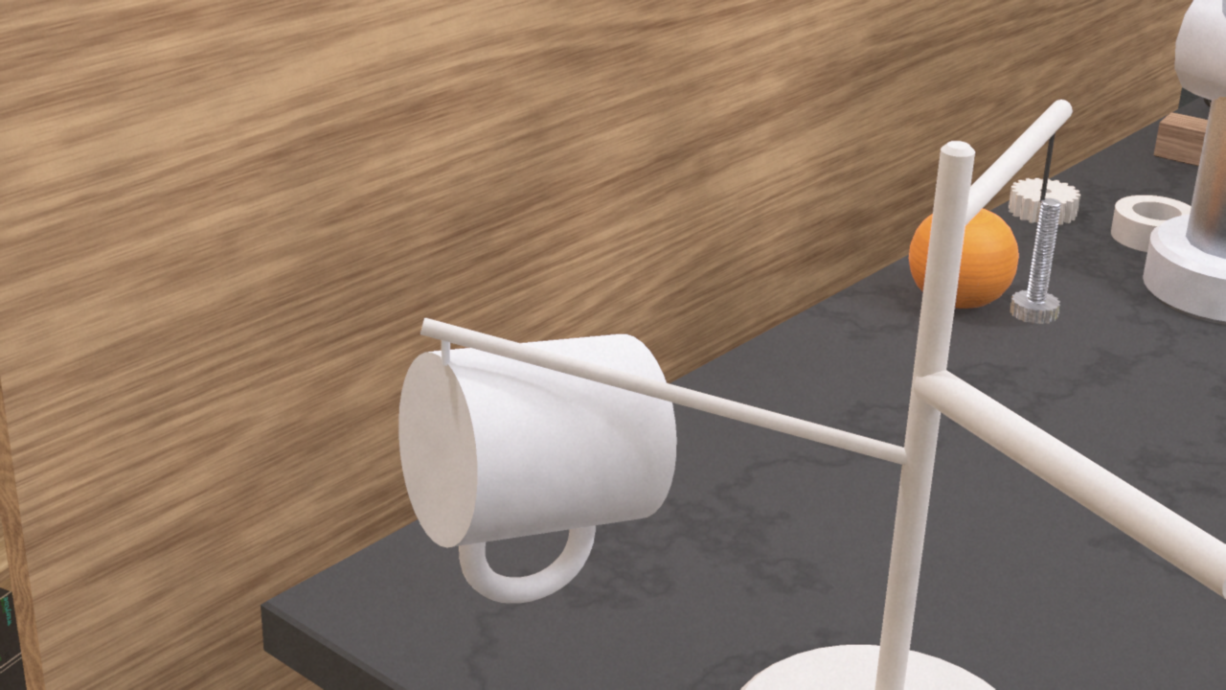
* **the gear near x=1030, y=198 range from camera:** 120.1 centimeters
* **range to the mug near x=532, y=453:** 62.2 centimeters
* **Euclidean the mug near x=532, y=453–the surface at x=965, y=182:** 17.5 centimeters
